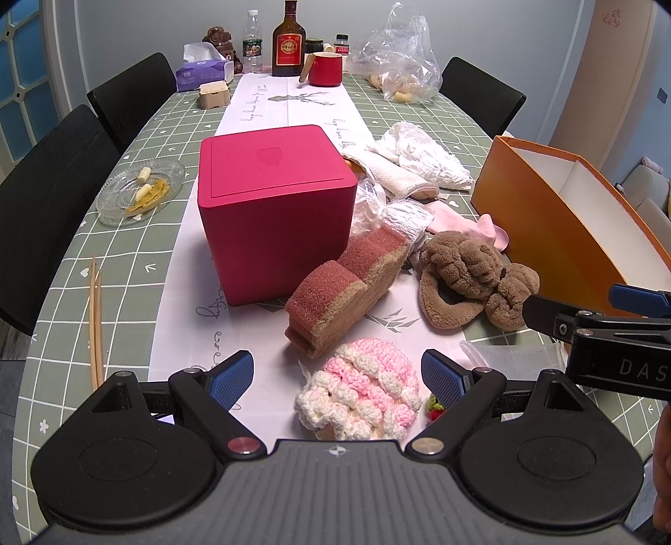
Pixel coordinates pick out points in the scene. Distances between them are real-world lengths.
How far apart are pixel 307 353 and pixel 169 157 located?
1.421ft

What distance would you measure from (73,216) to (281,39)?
2.375ft

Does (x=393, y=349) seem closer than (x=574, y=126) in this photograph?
Yes

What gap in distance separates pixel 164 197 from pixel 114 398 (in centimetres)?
36.7

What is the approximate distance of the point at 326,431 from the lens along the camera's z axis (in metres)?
0.200

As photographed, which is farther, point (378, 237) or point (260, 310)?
point (260, 310)

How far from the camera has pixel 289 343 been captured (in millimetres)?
267

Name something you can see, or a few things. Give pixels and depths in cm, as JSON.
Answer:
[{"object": "pink-and-white crochet hat", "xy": [359, 392], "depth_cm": 21.1}, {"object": "red cube", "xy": [273, 209], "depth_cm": 21.5}, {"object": "sponge", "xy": [347, 289], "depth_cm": 21.4}]

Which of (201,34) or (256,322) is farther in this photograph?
(201,34)

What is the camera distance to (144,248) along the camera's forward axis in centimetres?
32.0

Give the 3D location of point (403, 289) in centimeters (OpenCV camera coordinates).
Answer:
(6.8, 0.9, 31.5)

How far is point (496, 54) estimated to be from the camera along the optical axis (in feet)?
2.979

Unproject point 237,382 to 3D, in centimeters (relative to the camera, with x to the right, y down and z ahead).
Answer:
(-4.1, 4.3, 12.1)

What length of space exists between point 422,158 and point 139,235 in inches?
15.81

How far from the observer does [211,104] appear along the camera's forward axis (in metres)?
0.594

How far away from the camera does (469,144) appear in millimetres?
577

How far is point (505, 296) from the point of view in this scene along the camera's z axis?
10.62 inches

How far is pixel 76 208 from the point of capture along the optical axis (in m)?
0.358
